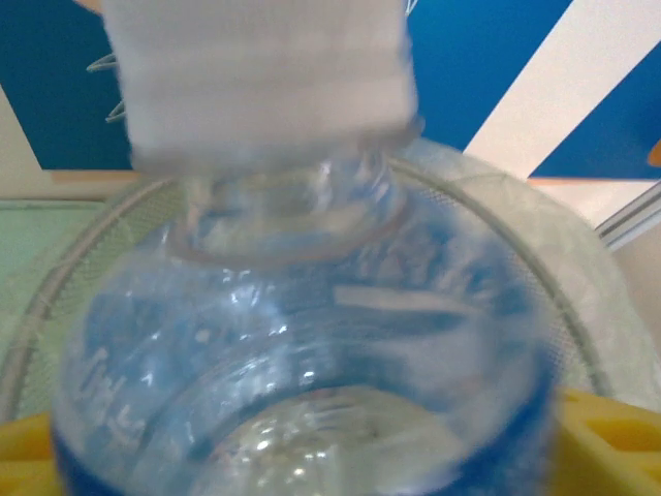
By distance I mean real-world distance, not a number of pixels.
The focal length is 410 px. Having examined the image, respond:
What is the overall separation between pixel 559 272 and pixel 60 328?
0.24 m

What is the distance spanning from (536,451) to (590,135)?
0.52m

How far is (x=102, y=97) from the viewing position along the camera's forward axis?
1.011 feet

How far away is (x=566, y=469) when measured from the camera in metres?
0.06

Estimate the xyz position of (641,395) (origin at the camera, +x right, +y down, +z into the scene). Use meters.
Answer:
(0.149, 0.071, 0.193)

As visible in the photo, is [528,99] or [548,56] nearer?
[548,56]

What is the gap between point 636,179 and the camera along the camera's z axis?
592 millimetres

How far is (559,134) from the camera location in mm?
463

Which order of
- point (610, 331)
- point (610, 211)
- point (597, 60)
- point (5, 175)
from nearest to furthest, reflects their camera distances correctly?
point (610, 331) < point (5, 175) < point (597, 60) < point (610, 211)

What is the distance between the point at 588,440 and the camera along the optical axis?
0.209 ft

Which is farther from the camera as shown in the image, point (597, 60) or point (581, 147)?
point (581, 147)

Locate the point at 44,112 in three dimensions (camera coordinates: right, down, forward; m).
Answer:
(-0.219, -0.104, 0.308)

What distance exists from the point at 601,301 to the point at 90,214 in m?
0.25

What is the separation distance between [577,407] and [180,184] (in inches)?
5.00

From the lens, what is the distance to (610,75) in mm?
399

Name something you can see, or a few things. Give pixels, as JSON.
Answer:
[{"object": "clear bottle", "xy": [310, 342]}]

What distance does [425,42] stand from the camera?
32.6 centimetres

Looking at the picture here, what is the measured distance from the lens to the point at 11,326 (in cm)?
14.3
